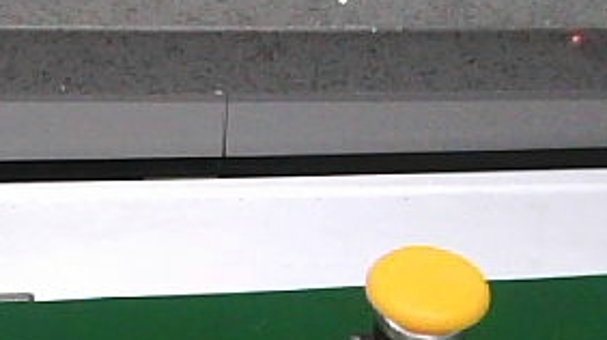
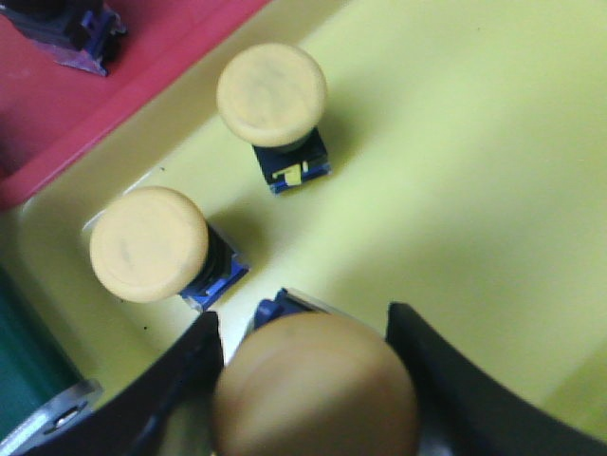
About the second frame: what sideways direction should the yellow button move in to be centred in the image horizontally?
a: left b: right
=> b
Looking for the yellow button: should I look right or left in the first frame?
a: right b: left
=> a
